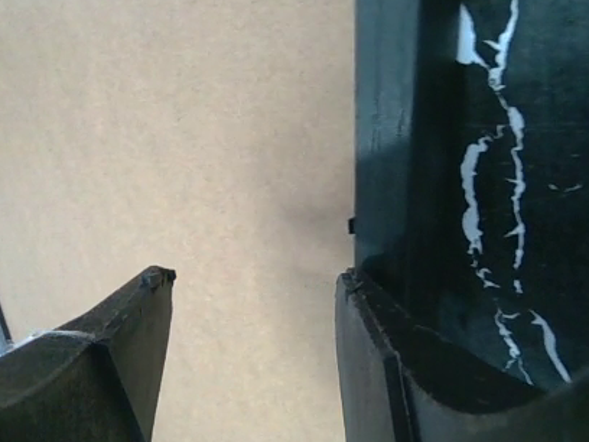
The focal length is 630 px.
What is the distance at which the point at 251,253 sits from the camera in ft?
0.631

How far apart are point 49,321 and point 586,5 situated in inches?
13.09

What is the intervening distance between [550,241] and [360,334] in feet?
0.168

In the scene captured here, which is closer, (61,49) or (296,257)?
(296,257)

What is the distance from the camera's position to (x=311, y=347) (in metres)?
0.190

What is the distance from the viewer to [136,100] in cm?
20.3

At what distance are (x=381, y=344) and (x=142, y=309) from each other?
0.046 m

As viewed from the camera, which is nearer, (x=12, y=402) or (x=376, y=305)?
(x=12, y=402)

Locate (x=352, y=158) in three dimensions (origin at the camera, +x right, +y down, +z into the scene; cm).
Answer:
(1.4, -1.5, 15.0)

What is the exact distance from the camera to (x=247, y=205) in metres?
0.185

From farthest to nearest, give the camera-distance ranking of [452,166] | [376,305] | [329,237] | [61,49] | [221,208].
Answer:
[61,49] → [221,208] → [329,237] → [452,166] → [376,305]

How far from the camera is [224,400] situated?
0.798ft

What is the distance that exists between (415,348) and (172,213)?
0.455 feet

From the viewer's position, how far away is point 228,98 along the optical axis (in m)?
0.171

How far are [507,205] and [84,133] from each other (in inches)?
6.61

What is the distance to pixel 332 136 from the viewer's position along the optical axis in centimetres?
15.1

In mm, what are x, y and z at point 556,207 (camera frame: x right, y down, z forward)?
(52, -3, 125)

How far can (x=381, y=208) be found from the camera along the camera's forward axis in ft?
0.479

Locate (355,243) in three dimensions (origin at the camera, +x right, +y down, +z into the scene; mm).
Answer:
(15, 5, 157)

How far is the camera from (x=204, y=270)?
215 mm

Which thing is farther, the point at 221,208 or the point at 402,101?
the point at 221,208

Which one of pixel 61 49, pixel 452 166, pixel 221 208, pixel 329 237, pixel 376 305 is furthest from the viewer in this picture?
pixel 61 49

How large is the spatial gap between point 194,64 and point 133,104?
3.9 centimetres
